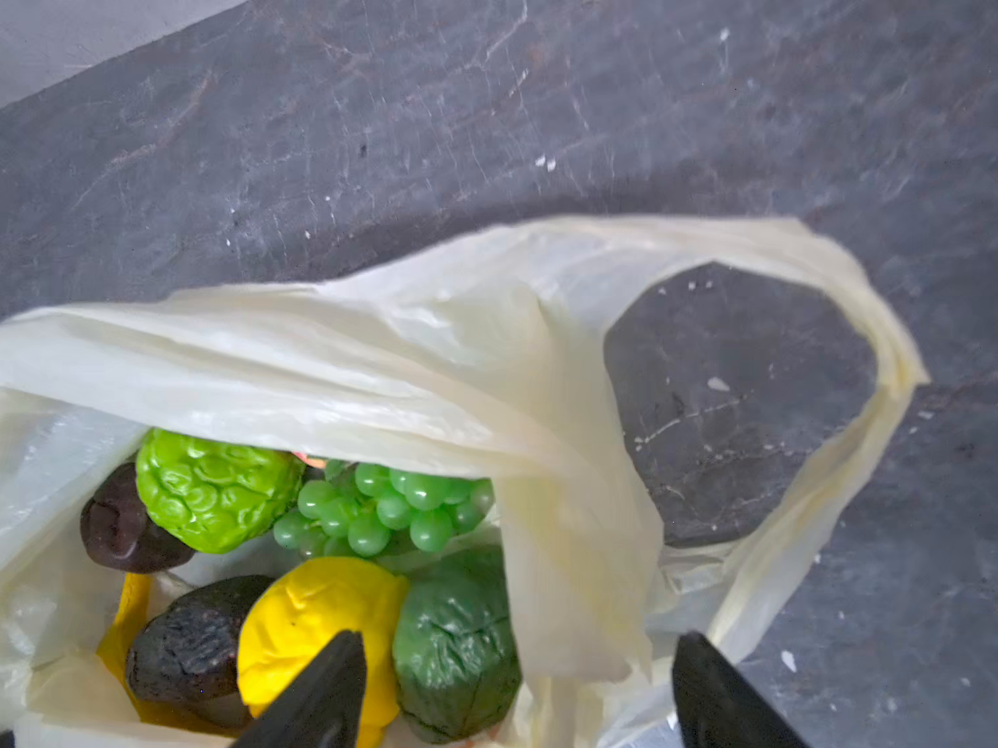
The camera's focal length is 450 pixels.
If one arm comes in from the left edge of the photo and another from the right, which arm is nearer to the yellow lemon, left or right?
left
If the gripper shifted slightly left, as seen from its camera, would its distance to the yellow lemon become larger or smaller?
smaller
